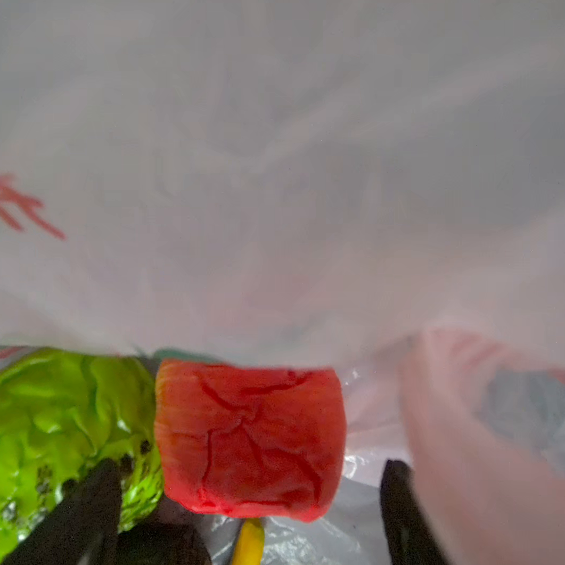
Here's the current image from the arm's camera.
The dark avocado at 162,555 relative to the end effector axis, up/down, as seen from the wrist camera? Give it in millimetres. Just the number. Use signs: + is down.

64

Where do I need to move, side to side and up and down, to be pointing at the banana at 247,555? Give it in millimetres. Just the number. Use signs: + is right and down.

(-5, 82)

Relative to my fingertips, how far to the side is the green bumpy ball at 51,437? Give it in millimetres. Just the number. Count right as positive.

-65

